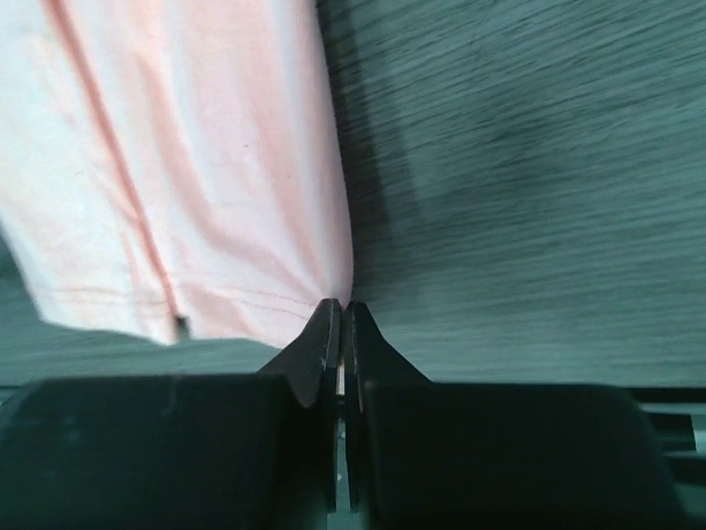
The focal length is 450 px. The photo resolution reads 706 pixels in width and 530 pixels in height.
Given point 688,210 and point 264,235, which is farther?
point 264,235

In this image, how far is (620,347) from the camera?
0.137 meters

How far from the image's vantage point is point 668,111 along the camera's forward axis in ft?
0.348

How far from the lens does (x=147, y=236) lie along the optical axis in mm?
208

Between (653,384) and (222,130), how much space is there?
16.4 centimetres

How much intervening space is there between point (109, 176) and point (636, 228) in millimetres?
204

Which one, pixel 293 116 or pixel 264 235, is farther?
pixel 264 235

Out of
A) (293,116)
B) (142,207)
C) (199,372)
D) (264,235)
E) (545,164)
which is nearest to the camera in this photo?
(545,164)

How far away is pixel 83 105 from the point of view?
189mm

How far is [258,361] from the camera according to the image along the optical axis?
0.221m

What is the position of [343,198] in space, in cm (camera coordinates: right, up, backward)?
(-0.3, 2.2, -15.1)

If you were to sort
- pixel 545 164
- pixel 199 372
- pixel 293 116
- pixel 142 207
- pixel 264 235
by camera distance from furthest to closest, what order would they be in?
pixel 199 372
pixel 142 207
pixel 264 235
pixel 293 116
pixel 545 164

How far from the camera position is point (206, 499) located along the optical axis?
30 mm

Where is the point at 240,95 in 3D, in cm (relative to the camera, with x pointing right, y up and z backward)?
(-3.8, 5.7, -15.0)

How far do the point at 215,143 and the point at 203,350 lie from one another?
119mm

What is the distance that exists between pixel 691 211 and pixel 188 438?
129mm

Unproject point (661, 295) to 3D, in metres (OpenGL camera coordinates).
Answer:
(0.086, -0.009, -0.125)

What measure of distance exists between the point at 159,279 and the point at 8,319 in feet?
0.675

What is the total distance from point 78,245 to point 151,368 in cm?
8.3

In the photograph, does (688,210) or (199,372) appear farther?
(199,372)

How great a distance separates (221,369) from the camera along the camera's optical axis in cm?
23.8

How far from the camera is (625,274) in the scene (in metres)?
0.127

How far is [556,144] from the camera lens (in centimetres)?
12.0
